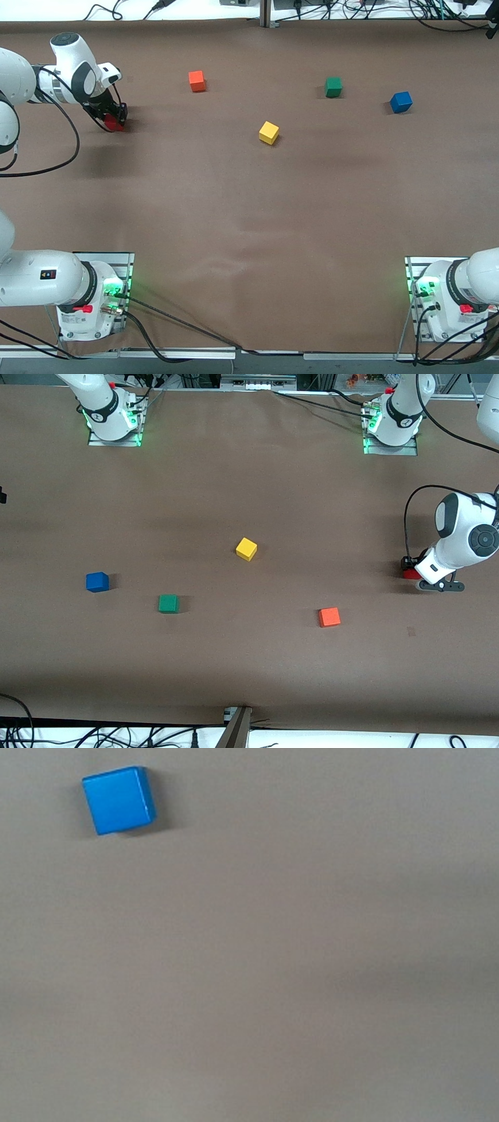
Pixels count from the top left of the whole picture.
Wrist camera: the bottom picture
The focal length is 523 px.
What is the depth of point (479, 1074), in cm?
61.2
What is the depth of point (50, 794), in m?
0.494
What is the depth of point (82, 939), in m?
0.548
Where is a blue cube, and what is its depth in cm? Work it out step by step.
Pixel: (119, 799)
Opposite edges: (88, 807), (151, 793)
Size in pixels = √((151 − 88)² + (807 − 793)²) = 65 px
Real size ≈ 5.7 cm
Depth = focal length × real size ÷ size in pixels = 523 × 5.7 ÷ 65 = 45.9 cm
